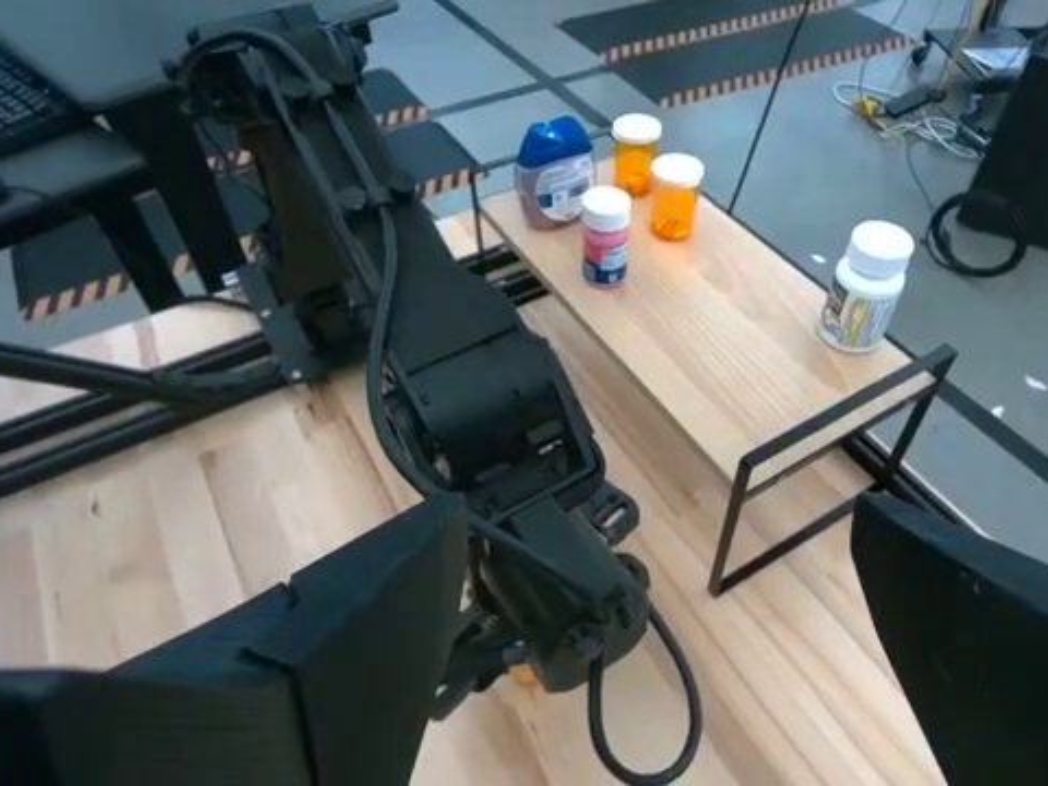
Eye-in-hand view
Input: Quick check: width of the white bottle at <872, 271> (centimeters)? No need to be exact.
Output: 5
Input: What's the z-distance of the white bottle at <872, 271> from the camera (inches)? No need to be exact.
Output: 20
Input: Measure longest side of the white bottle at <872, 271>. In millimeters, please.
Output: 99
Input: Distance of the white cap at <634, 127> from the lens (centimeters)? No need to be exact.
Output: 67
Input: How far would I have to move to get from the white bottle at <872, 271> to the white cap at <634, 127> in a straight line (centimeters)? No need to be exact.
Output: 28
